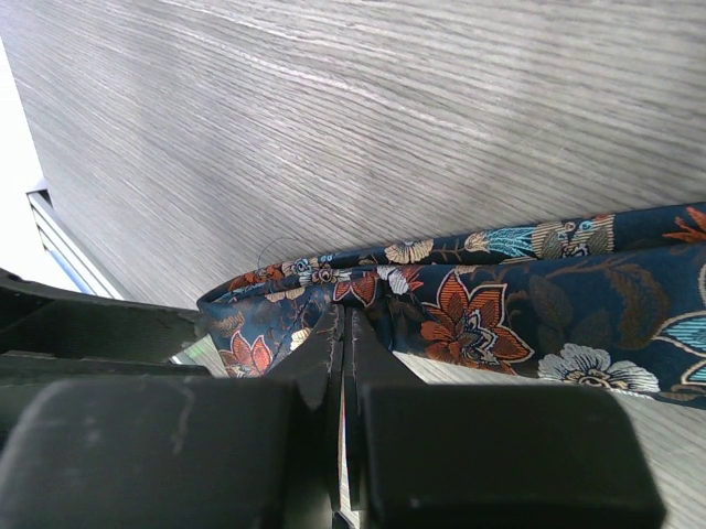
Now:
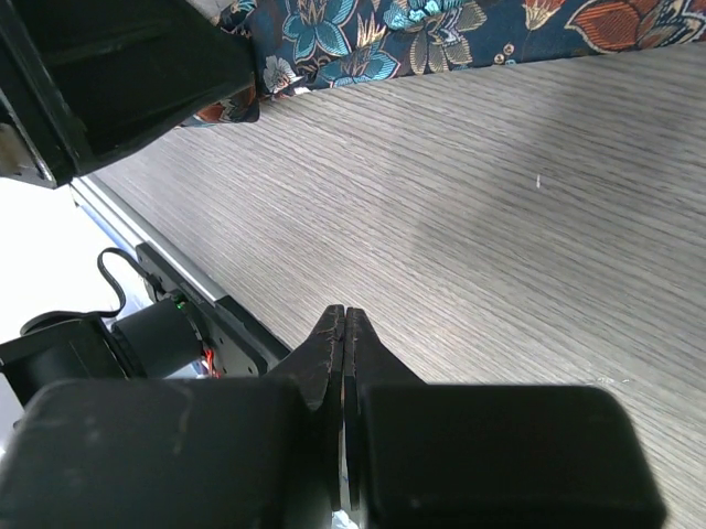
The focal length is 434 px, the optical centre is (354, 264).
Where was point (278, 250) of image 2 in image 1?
hidden
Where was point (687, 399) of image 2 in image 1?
out of view
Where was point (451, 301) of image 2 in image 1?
hidden
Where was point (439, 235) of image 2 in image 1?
hidden
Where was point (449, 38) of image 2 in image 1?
moved
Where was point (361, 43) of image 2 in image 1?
moved
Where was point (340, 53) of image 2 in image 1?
moved
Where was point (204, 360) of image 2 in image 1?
hidden
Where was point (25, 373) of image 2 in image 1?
out of view
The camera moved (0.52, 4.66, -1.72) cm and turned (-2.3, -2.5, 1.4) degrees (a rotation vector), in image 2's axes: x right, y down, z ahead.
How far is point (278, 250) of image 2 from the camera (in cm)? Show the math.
Same point in image 1: hidden, so can't triangulate
Depth ≈ 25.5 cm
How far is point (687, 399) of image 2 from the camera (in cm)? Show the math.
Same point in image 1: out of view, so can't triangulate
Depth ≈ 12.6 cm
